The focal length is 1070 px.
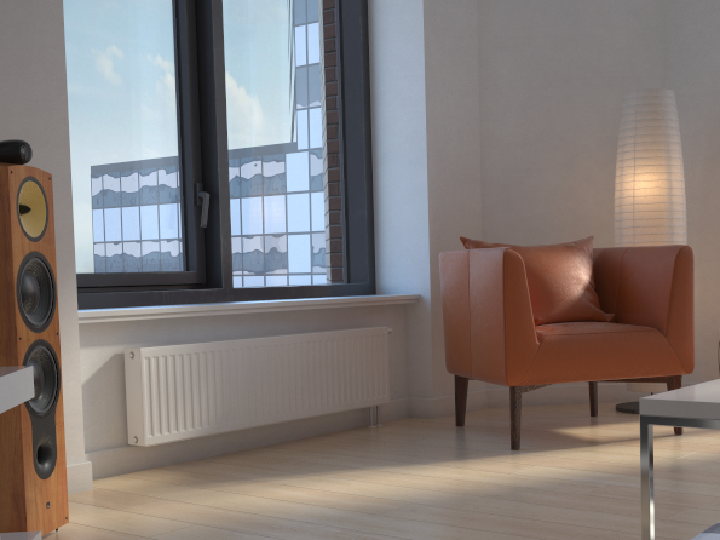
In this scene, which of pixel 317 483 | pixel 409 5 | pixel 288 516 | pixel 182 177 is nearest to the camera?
pixel 288 516

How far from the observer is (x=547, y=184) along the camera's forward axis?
5.52 metres

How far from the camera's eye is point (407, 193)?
524cm

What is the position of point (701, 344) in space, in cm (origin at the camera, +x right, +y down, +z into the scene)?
(177, 38, 544)

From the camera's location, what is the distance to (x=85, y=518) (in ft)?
10.6

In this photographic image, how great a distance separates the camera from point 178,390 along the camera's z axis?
4.04 metres

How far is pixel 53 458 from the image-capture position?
9.88ft

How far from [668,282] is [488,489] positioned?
143 cm

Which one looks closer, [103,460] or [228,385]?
[103,460]

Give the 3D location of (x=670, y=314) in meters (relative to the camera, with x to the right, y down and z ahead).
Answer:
(1.28, 0.18, 4.32)

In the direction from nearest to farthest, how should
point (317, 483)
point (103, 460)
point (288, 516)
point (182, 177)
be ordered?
point (288, 516), point (317, 483), point (103, 460), point (182, 177)

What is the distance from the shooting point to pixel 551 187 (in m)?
5.52

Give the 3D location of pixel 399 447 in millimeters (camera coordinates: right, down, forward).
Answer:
(162, 720, 4324)

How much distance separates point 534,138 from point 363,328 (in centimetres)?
145

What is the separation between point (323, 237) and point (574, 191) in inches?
52.3

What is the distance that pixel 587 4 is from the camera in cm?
554

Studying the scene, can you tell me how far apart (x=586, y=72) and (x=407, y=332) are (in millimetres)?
1646

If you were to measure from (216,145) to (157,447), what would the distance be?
1317mm

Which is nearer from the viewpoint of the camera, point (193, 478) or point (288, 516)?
point (288, 516)

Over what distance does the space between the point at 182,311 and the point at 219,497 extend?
87cm

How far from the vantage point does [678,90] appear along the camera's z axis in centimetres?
552

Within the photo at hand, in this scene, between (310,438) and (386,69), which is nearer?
(310,438)

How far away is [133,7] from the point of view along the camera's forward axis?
448 centimetres
